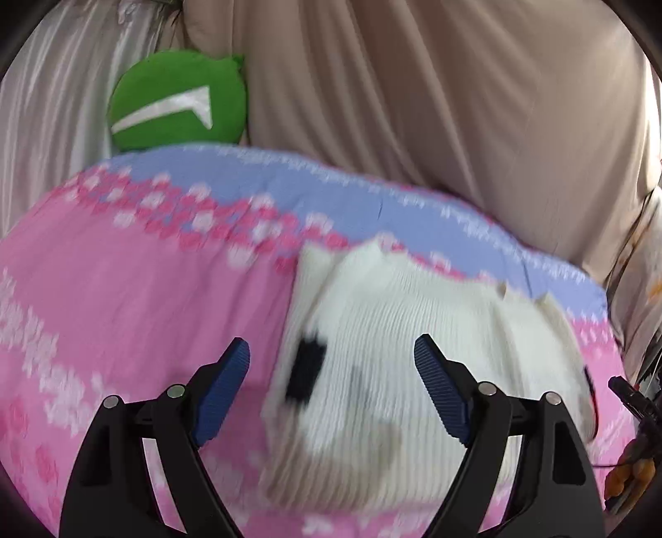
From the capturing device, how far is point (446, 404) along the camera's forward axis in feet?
0.254

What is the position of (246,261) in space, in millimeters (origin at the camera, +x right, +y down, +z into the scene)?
(-91, -12, 275)

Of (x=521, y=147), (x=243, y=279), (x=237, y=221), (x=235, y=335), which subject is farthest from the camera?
(x=521, y=147)

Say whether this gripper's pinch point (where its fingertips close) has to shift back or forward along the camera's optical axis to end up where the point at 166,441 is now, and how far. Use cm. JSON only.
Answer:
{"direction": "back", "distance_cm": 8.3}

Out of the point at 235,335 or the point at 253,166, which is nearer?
the point at 235,335

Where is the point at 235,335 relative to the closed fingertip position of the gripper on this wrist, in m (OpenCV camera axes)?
(-0.082, 0.020, 0.080)

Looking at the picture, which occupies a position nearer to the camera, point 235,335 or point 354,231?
point 235,335

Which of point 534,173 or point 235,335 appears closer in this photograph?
point 235,335

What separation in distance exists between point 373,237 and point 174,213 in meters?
0.289

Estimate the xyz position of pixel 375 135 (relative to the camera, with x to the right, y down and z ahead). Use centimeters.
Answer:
(11.1, -31.8, 52.6)

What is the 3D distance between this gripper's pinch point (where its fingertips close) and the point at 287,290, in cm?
13.9

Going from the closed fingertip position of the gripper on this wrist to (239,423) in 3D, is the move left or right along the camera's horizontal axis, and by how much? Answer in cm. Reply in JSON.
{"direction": "left", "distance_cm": 6.6}

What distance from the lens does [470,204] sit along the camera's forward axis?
1.904 feet

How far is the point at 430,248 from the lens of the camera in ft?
1.300

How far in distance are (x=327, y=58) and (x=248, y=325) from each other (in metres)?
0.541

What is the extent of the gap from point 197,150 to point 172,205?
189 mm

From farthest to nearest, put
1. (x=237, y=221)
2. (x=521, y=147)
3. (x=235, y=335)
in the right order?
(x=521, y=147) > (x=237, y=221) > (x=235, y=335)

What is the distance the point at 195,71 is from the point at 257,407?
0.652m

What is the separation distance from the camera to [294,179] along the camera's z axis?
0.410m

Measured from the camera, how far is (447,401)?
7.7cm

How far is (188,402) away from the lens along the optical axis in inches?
2.55

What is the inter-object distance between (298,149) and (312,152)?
0.033 meters

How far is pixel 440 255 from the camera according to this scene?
392 millimetres

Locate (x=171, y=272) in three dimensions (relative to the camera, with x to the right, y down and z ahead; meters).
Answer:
(-0.167, 0.000, 0.238)

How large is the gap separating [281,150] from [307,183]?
0.782 feet

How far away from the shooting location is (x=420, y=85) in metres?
0.392

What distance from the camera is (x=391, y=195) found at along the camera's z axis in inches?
17.97
